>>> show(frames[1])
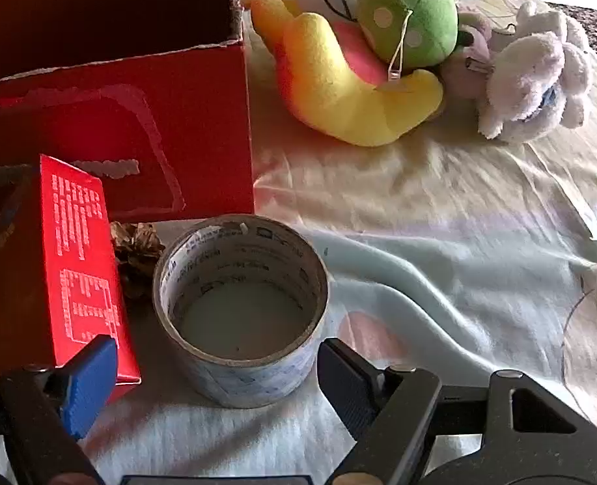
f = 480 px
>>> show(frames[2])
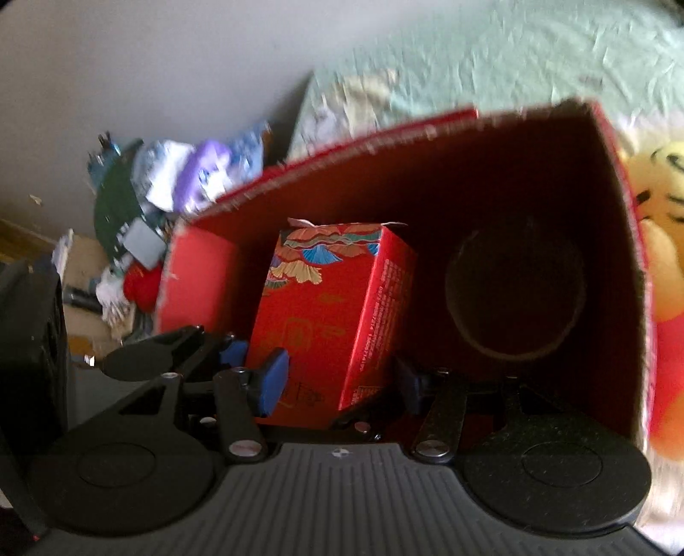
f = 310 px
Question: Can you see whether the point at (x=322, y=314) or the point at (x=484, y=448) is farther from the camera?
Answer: The point at (x=322, y=314).

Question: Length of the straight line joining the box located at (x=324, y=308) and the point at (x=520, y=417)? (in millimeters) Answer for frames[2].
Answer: 105 mm.

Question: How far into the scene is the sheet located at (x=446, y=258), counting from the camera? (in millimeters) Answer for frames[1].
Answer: 299 mm.

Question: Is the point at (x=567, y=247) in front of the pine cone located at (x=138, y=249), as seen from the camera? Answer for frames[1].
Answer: Nope.

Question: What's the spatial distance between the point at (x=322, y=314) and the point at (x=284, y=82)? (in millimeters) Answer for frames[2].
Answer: 500 mm.

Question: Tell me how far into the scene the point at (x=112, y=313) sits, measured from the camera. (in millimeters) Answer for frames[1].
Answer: 209 mm.

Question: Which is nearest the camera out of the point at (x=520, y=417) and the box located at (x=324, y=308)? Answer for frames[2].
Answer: The point at (x=520, y=417).

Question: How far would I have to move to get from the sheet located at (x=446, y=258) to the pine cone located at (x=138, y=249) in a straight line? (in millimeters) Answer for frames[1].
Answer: 188 mm.

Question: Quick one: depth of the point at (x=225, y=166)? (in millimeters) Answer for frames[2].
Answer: 484 mm.

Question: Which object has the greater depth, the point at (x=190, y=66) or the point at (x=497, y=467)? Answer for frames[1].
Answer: The point at (x=190, y=66).

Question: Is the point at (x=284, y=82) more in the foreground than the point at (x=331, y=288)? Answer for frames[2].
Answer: Nope.

